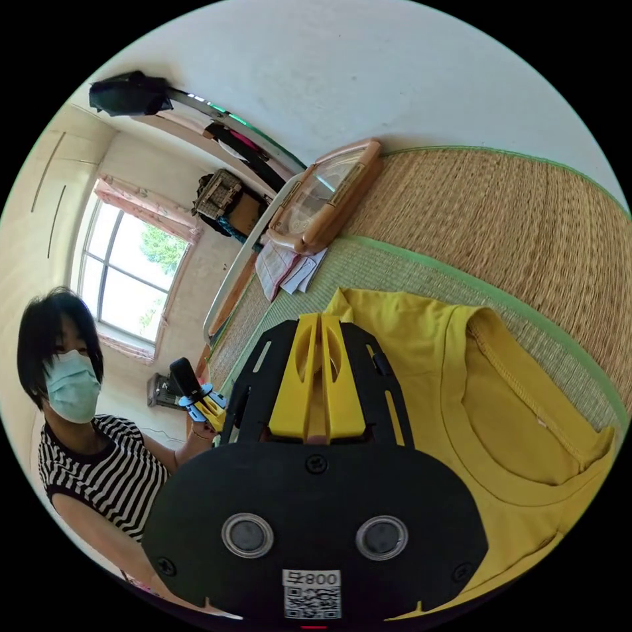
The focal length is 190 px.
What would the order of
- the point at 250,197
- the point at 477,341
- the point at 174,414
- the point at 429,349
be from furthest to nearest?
the point at 174,414
the point at 250,197
the point at 429,349
the point at 477,341

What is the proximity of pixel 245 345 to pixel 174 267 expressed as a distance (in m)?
2.973

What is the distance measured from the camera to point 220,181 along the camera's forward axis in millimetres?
1545

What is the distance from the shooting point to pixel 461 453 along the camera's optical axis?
4.71 inches

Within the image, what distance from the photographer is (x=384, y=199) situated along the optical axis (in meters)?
0.347

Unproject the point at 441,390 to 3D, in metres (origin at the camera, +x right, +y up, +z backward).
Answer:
(0.137, -0.080, -0.166)

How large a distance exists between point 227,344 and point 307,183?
2.435ft

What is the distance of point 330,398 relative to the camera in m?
0.068

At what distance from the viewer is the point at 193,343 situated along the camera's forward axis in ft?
10.691

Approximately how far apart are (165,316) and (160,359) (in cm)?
109.8

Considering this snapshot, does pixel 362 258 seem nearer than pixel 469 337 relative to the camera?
No

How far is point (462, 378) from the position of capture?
151 mm

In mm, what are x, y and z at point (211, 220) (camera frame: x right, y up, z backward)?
(-1361, 1256, -2034)

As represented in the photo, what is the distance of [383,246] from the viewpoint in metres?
0.306

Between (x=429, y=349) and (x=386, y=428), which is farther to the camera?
(x=429, y=349)

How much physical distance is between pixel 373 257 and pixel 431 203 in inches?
5.79

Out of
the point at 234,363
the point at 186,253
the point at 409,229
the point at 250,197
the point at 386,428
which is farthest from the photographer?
the point at 186,253

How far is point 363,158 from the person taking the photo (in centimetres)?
33.9

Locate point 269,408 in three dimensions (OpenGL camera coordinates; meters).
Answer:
(-0.018, -0.035, -0.064)

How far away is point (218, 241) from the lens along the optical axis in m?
2.575

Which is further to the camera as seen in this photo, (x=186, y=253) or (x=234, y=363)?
(x=186, y=253)

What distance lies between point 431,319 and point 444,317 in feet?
0.067

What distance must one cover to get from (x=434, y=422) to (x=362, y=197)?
1.588 feet
